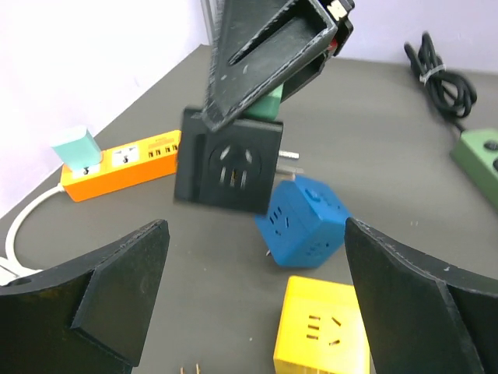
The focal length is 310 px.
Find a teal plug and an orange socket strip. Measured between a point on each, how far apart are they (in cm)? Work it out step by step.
Teal plug: at (73, 144), depth ≈ 35.7 cm
Orange socket strip: at (141, 161), depth ≈ 37.7 cm
Offset in the image plane ≈ 7.6 cm
Depth offset = 37.7 - 35.7 = 2.0 cm
Straight-line distance = √(offset in the image plane² + depth offset²) = √(7.6² + 2.0²) = 7.9 cm
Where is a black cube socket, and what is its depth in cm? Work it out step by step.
Location: (227, 165)
Edges: (177, 153), (274, 168)
Apparent size = √((274 - 177)² + (168 - 153)²) = 98 px
Real size ≈ 5.8 cm
Distance from the camera = focal length × real size / apparent size = 310 × 5.8 / 98 = 18.3 cm
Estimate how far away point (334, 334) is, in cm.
19.8
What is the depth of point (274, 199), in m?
0.275
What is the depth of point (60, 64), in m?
0.402
